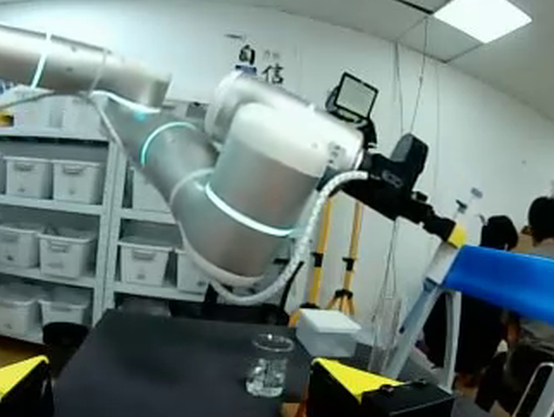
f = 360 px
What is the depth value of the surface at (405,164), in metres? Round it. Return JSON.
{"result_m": 0.4}
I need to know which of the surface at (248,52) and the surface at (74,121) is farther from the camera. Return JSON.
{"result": "surface at (248,52)"}
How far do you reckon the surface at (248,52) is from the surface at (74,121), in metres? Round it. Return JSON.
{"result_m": 1.4}
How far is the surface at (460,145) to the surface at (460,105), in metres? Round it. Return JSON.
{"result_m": 0.4}
